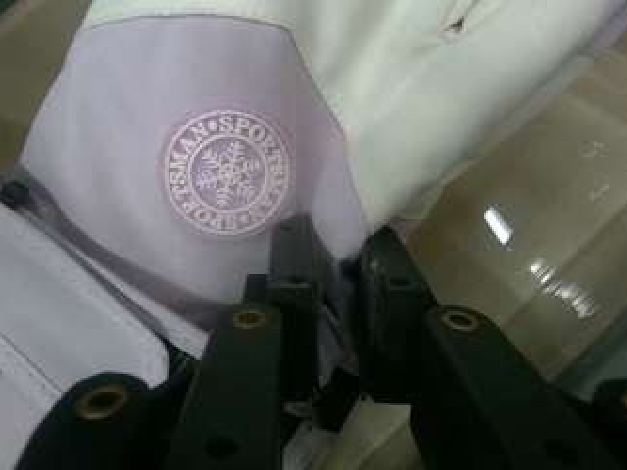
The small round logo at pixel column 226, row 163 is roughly 1 inch across.
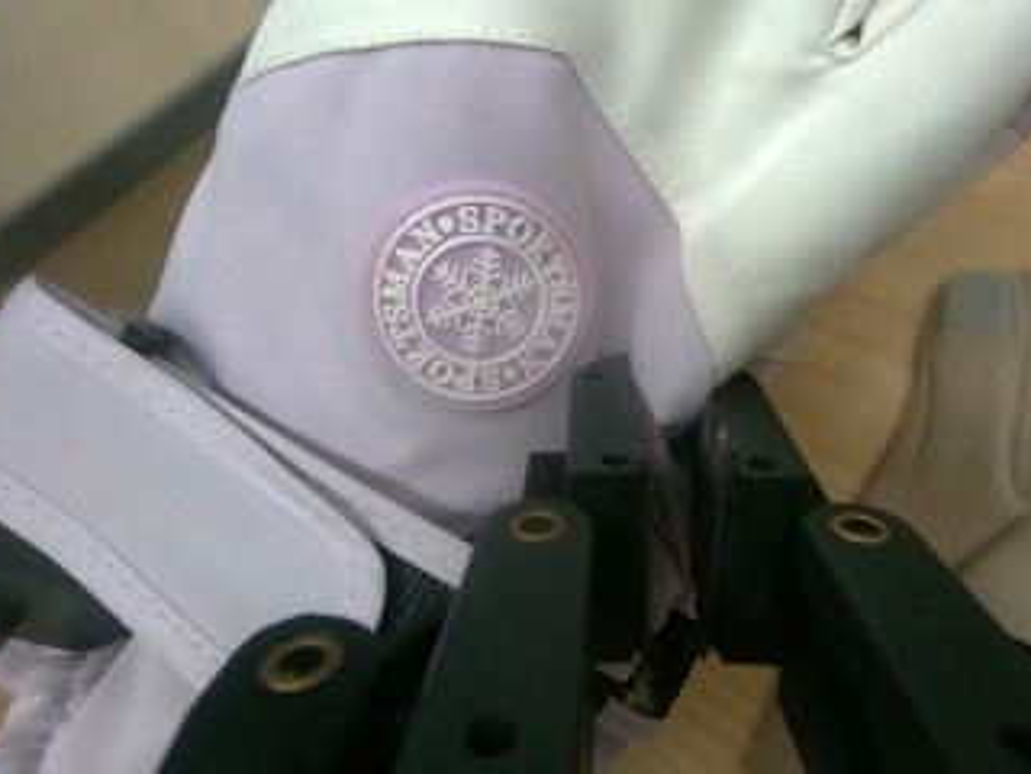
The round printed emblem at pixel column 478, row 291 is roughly 1 inch across.
